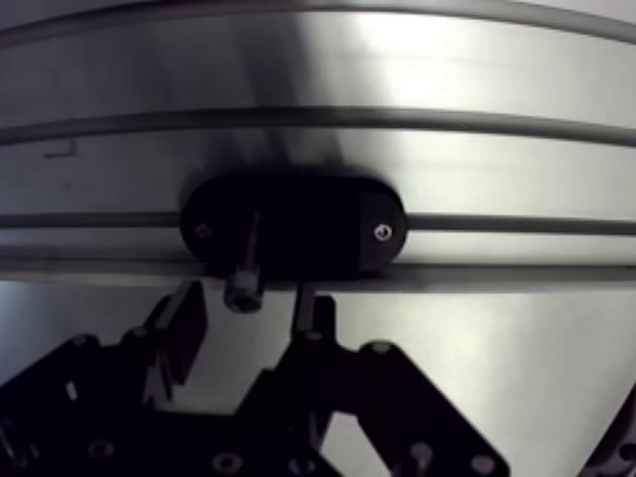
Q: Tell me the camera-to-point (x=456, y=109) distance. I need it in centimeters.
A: 19.4
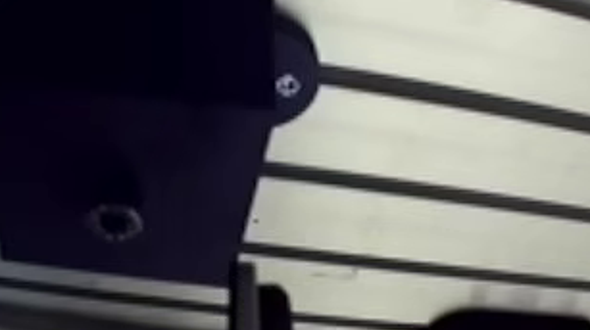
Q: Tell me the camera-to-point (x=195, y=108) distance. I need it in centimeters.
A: 17.8
